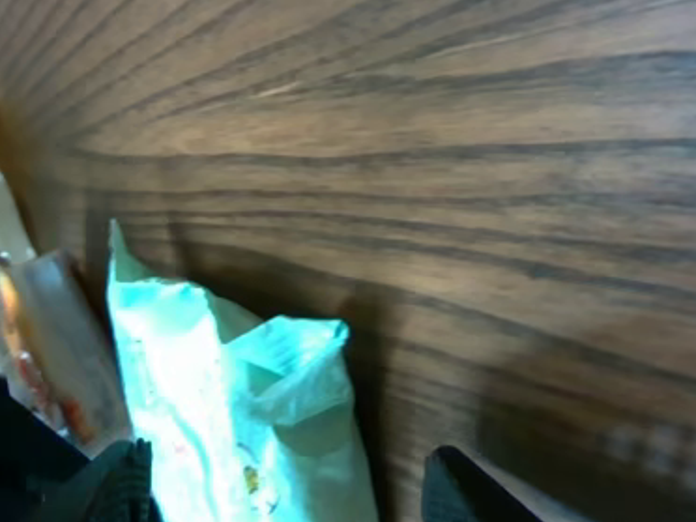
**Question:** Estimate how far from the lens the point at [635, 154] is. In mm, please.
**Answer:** About 70 mm from the camera.

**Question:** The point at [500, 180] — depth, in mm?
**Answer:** That's 83 mm.

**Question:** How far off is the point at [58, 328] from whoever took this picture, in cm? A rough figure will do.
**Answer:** Somewhere near 21 cm.

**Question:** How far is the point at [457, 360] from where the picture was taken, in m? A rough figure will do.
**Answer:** 0.10 m or so.

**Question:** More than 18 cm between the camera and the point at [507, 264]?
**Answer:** No.

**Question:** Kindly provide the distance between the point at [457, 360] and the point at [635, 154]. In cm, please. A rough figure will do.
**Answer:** 4 cm or so.

